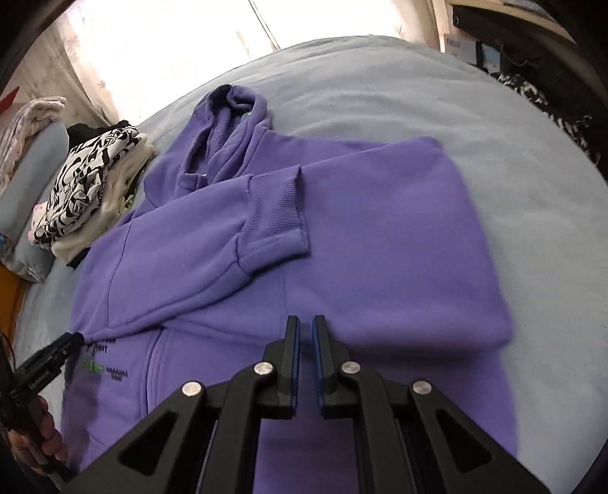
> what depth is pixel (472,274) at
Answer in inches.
4.4
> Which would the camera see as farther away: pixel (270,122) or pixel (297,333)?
pixel (270,122)
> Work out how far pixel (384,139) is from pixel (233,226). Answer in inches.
7.2
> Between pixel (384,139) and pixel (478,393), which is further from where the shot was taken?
pixel (384,139)
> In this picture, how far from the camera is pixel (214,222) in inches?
7.8
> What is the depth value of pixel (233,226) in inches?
7.2
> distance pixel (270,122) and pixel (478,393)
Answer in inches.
15.2
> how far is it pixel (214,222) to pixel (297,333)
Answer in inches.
5.4
